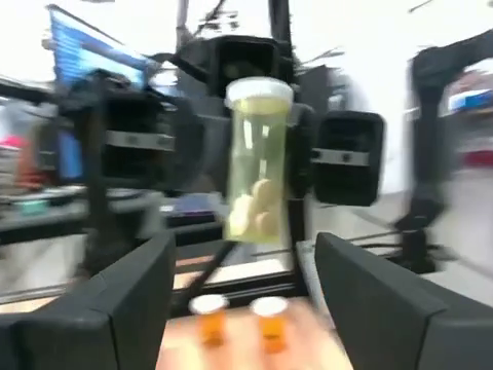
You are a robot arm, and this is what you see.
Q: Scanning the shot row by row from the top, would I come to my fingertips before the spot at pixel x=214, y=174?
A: no
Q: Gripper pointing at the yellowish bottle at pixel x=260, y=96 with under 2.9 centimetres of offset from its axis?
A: no
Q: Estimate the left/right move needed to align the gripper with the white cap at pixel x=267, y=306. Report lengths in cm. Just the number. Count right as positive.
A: 6
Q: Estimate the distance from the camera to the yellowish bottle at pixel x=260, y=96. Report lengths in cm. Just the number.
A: 16
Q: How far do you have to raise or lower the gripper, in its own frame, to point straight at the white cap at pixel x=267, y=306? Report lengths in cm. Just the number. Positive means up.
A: -27
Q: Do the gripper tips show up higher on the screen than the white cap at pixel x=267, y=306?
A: yes
